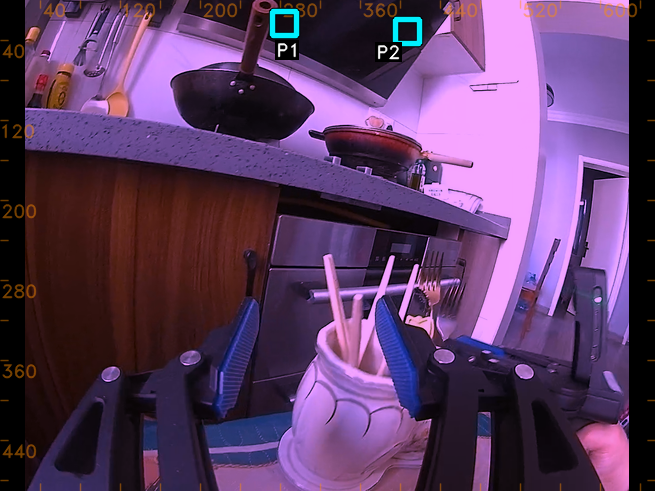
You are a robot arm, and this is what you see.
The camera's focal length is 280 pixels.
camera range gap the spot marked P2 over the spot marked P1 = 5.6 in
